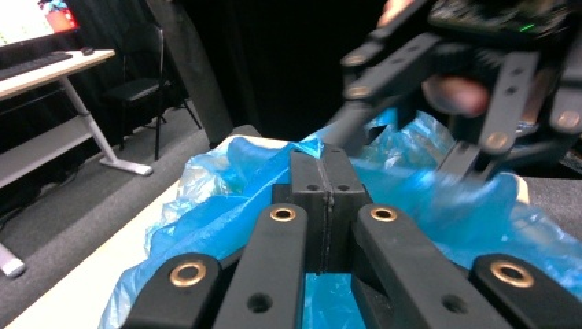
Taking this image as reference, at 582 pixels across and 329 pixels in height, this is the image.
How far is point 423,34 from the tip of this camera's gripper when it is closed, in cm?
9.9

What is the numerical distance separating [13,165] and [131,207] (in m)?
0.666

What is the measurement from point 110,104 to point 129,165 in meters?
0.538

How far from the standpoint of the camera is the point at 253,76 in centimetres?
136.5

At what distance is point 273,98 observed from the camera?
53.34 inches

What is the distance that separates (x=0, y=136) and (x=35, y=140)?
144mm

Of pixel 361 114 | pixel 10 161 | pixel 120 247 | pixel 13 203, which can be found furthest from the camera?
pixel 13 203

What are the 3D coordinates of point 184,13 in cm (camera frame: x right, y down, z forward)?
(-49.4, -70.5, 137.3)

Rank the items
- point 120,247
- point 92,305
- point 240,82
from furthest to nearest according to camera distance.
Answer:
point 240,82, point 120,247, point 92,305

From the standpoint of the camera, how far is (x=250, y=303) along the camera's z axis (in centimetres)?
5.1

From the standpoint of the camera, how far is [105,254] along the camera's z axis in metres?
0.482

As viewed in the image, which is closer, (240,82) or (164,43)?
(240,82)

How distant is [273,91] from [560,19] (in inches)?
49.57

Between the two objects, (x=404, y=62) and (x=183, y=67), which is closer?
(x=404, y=62)

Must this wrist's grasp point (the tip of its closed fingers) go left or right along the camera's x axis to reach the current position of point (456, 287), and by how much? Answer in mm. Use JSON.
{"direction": "right", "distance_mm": 20}

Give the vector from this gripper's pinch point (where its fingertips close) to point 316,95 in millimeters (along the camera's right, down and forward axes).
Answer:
(92, -288, 1089)

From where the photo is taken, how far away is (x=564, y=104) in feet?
0.348

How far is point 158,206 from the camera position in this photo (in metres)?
0.561

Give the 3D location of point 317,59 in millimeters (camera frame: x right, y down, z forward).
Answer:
(99, -392, 1107)

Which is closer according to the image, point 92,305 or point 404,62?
point 404,62

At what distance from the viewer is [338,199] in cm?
8.2

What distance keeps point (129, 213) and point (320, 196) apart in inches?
70.22

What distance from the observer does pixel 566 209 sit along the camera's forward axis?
115.4 cm

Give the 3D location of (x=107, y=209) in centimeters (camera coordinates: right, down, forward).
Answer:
(-103.1, 24.9, 166.5)

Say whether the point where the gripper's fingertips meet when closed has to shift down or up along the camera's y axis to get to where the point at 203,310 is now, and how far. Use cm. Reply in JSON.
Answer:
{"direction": "down", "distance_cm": 1.8}

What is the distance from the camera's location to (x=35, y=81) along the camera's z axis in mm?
1317

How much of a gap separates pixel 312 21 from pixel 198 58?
0.669 metres
